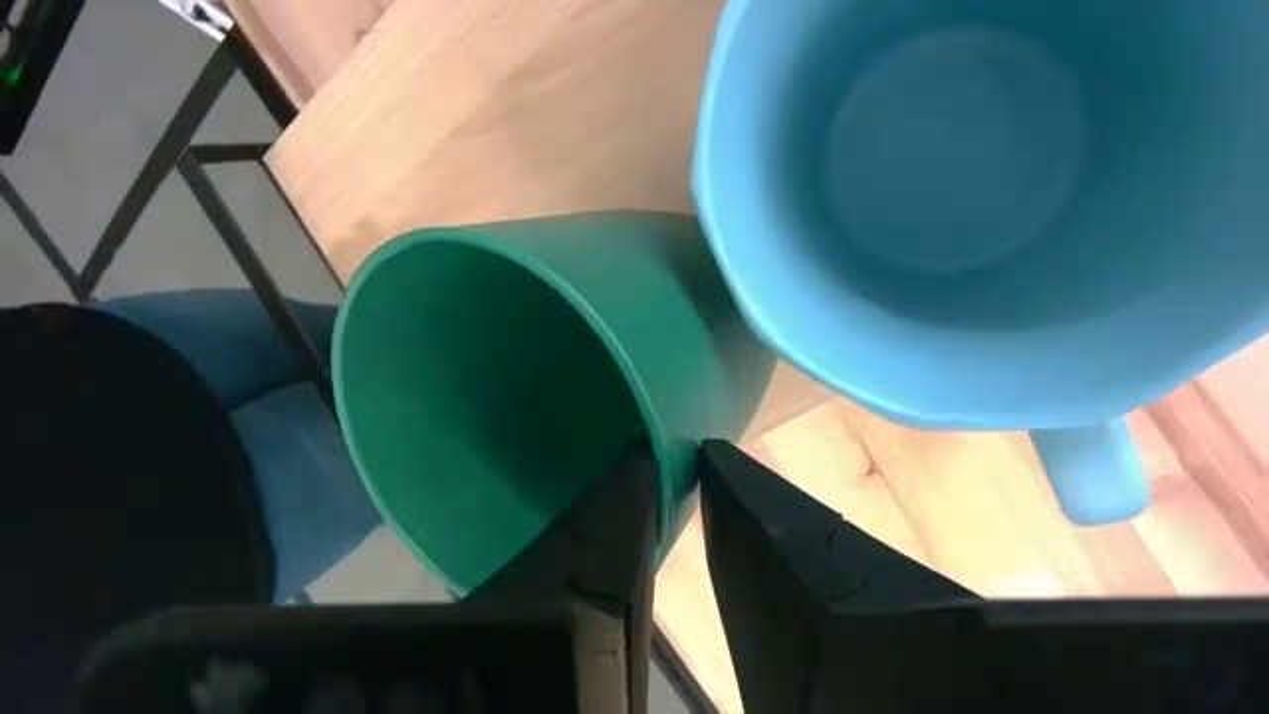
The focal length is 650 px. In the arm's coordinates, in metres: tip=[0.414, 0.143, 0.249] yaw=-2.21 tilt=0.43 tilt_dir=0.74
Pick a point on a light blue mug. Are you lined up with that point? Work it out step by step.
Light blue mug: pixel (980, 179)
Where the gripper would land: (713, 439)
Offset right in the image ≈ 0.042 m
Offset up in the image ≈ 0.045 m
Image right, in the arm's axes = (cos(yaw), sin(yaw)) = (cos(-2.21), sin(-2.21)) = (-0.597, -0.803)
Image up, in the arm's axes = (-sin(yaw), cos(yaw)) = (0.803, -0.597)
Move = offset right · image right + offset up · image up = 0.042 · (-0.597, -0.803) + 0.045 · (0.803, -0.597) = (0.011, -0.061) m
Goal = tip + move = (0.414, 0.143) + (0.011, -0.061) = (0.425, 0.082) m
Length of the move = √(0.011² + (-0.061)²) = 0.062 m
Lined up (within 0.02 m)? 0.062 ≥ 0.02, so no
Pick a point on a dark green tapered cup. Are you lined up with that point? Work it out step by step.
Dark green tapered cup: pixel (472, 415)
Where the gripper would land: (713, 439)
Offset right in the image ≈ -0.063 m
Offset up in the image ≈ -0.011 m, after correcting for the viewing angle (in raw pixels, the point is above the landing spot)
Image right, in the arm's axes = (cos(yaw), sin(yaw)) = (cos(-2.21), sin(-2.21)) = (-0.597, -0.803)
Image up, in the arm's axes = (-sin(yaw), cos(yaw)) = (0.803, -0.597)
Move = offset right · image right + offset up · image up = -0.063 · (-0.597, -0.803) + (-0.011) · (0.803, -0.597) = (0.029, 0.057) m
Goal = tip + move = (0.414, 0.143) + (0.029, 0.057) = (0.443, 0.200) m
Length of the move = √(0.029² + 0.057²) = 0.064 m
Lined up (within 0.02 m)? 0.064 ≥ 0.02, so no
